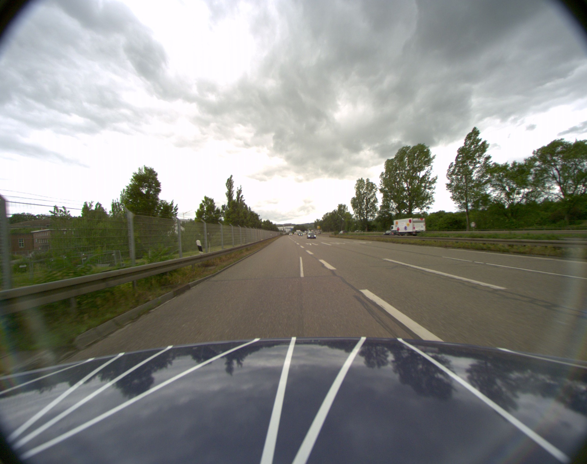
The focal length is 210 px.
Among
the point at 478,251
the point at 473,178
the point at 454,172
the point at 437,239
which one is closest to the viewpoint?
the point at 478,251

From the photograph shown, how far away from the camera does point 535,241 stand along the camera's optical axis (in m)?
10.5

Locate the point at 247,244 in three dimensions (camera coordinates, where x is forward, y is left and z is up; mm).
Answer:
(17969, 4080, -908)

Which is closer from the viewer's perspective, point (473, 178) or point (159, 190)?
point (159, 190)

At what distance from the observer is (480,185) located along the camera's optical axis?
35.9m

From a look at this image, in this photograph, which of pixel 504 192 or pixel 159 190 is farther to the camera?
pixel 504 192

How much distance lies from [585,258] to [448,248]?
11770mm

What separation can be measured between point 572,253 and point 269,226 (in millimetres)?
70548

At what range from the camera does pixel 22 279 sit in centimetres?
1620

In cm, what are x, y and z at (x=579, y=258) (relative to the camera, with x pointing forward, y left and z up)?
(467, -644, -55)

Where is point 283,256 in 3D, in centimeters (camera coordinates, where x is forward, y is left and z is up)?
(1401, 78, -151)

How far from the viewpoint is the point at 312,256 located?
12.8 metres

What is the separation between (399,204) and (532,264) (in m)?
56.4

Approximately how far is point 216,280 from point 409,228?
141 ft

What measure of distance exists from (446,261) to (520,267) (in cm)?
239

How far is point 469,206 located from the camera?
130ft

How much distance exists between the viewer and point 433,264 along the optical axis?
9.01 meters

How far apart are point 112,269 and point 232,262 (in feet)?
20.7

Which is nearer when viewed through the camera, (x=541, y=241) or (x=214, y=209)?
(x=541, y=241)

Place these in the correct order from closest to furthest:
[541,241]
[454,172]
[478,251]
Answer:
1. [541,241]
2. [478,251]
3. [454,172]

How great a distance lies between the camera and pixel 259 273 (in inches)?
336

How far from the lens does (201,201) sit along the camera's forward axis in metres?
17.9

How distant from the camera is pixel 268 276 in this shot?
25.7ft
